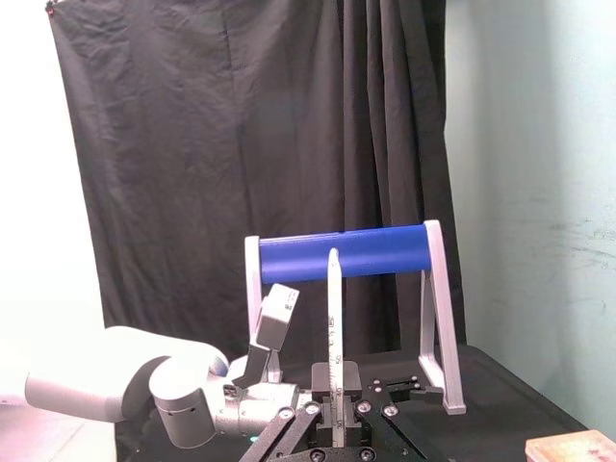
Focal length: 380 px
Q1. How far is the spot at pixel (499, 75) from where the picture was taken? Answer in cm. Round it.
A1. 102 centimeters

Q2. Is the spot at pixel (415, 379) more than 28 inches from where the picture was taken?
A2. no

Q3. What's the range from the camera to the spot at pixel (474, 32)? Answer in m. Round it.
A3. 1.11 meters

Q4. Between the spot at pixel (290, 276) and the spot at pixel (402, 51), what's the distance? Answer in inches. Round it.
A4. 25 inches

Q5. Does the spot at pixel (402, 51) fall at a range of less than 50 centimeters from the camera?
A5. no

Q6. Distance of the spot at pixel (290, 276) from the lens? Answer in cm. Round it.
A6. 57 centimeters

